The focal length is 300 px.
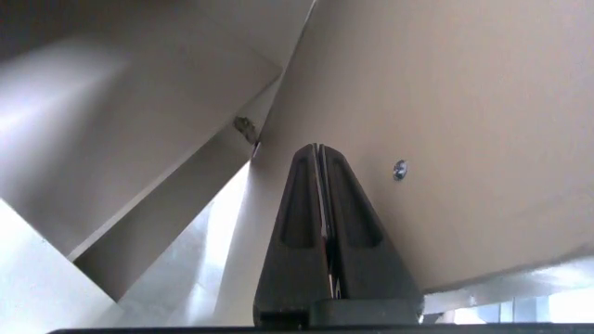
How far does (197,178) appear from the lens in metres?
0.61
